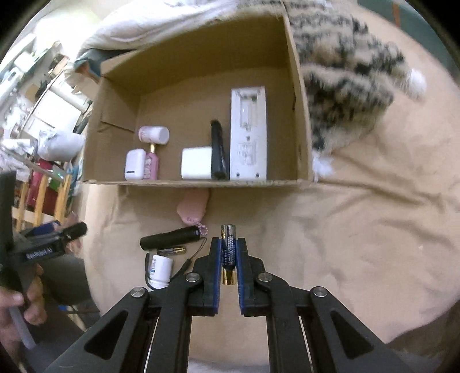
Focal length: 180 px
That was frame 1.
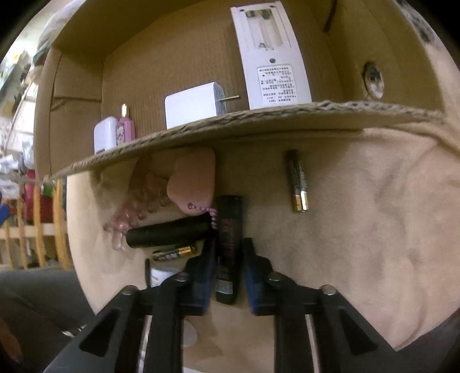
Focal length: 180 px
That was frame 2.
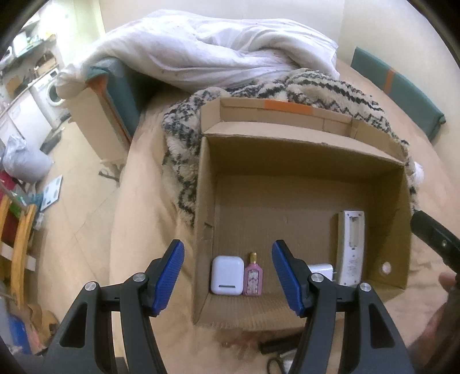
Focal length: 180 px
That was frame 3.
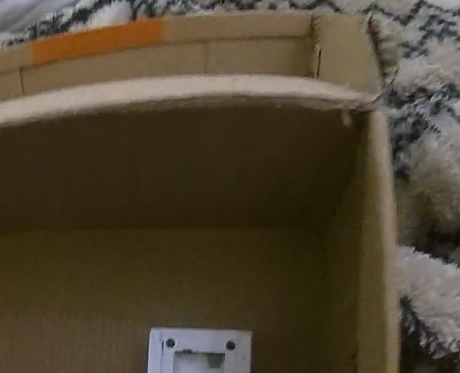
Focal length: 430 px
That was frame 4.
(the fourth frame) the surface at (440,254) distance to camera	196 millimeters
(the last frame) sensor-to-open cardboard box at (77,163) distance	152 millimeters
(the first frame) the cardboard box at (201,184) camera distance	136 millimeters
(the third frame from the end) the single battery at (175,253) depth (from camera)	133 millimeters
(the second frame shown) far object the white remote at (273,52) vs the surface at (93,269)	the surface at (93,269)
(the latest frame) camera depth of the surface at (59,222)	207 millimeters
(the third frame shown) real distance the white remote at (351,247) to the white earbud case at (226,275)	191 millimeters
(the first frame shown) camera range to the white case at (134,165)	256 millimeters
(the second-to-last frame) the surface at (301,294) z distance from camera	66 millimeters
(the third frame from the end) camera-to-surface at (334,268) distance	100 millimeters
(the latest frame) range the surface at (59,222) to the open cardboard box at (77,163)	69 millimeters
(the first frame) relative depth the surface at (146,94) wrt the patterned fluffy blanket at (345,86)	134 millimeters
